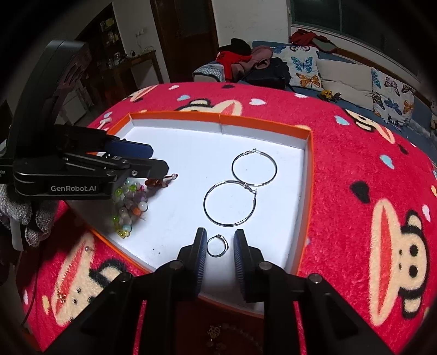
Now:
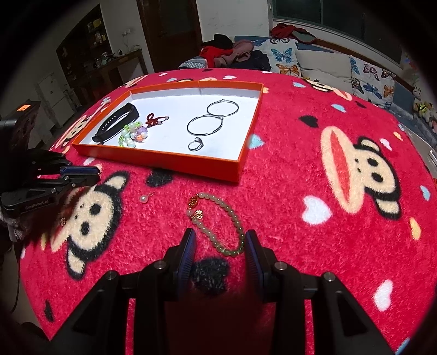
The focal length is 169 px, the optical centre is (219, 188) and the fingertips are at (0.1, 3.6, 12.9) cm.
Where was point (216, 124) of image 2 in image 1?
[248, 203]
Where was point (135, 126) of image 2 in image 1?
[130, 191]
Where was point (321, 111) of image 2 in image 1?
[372, 171]
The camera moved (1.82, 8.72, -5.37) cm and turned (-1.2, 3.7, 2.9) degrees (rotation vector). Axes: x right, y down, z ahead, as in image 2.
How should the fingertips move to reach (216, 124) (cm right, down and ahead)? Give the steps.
Same point in image 1: (248, 203)
Lens distortion: small
With the camera's turn undone = (248, 203) rotated by (1.2, -3.7, -2.9) degrees = (237, 198)
Shift in y = 198 - 124 = 74 px
Pixels from centre = 198 - 188 = 10 px
Depth = (focal length * move down - pixels from centre * move ahead) / shift = (169 * 8.72 - 10 * (-5.37)) / 74 = (1473.68 - (-53.7)) / 74 = 1527.38 / 74 = 20.6 cm
Right of the camera: about -0.3 cm
Down from the camera: about -8.3 cm
Offset = (right, down, depth) - fingertips = (-0.3, -8.3, 20.6) - (0.1, 3.6, 12.9) = (-0.4, -11.9, 7.7) cm
Between the fingers? no
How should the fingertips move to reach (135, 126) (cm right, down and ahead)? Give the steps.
Same point in image 1: (130, 191)
Lens distortion: too large to triangulate
Depth by eye: about 19.4 cm
Right of the camera: about -11.2 cm
Down from the camera: about -8.4 cm
Offset = (right, down, depth) - fingertips = (-11.2, -8.4, 19.4) - (0.1, 3.6, 12.9) = (-11.3, -12.0, 6.5) cm
Between the fingers? no
